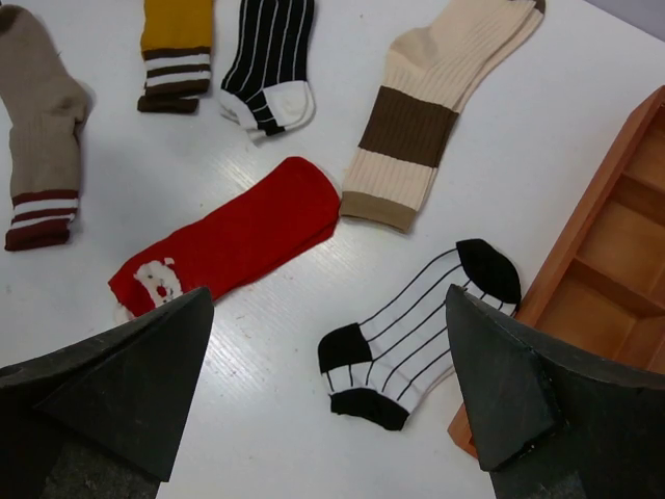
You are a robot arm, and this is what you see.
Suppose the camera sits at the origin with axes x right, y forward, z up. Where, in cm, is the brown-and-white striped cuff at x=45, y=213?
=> (-31.1, 42.4, 3.6)
